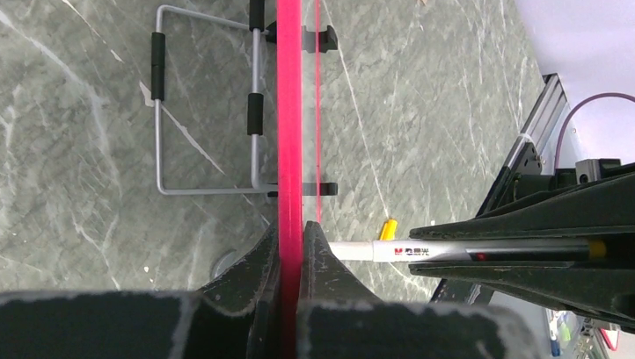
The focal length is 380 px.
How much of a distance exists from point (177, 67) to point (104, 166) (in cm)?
9.9

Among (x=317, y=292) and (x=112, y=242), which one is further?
(x=112, y=242)

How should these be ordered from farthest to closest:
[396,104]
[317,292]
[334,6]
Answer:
[396,104] > [334,6] > [317,292]

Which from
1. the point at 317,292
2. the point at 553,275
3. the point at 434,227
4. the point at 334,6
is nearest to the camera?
the point at 317,292

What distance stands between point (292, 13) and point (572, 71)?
0.842 meters

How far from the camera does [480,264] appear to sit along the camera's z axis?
153 mm

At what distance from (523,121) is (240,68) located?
0.556 meters

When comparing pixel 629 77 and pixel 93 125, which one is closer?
pixel 93 125

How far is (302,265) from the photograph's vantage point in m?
0.098

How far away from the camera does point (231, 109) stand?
34.3 centimetres

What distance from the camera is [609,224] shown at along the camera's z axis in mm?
129

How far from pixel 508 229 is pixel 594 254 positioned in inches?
1.13

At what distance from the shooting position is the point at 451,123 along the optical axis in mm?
547

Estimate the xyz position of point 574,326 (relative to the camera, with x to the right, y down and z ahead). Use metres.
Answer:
(0.555, 0.317, 0.810)

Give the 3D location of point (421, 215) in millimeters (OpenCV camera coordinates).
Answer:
(139, 48, 507)

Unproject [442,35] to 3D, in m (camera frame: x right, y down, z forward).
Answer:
(0.176, -0.202, 0.534)

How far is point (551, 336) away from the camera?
2.442ft

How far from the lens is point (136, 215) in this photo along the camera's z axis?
29.5cm

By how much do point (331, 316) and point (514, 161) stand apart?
0.712 metres

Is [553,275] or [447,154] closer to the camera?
[553,275]

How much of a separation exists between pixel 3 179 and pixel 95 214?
0.059 meters

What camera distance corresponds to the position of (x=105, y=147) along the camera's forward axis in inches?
11.09

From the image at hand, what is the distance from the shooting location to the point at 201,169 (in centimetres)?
32.7
